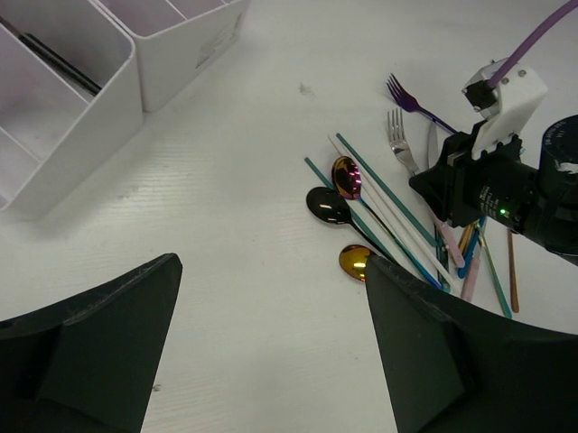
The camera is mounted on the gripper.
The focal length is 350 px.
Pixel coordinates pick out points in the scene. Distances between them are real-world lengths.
the point at (248, 125)–the point at (210, 176) distance: 0.072 m
depth of the point at (248, 125): 0.389 m
depth order the point at (210, 176) vs the point at (494, 237) - farther: The point at (494, 237)
estimated depth of the point at (75, 176): 0.305 m
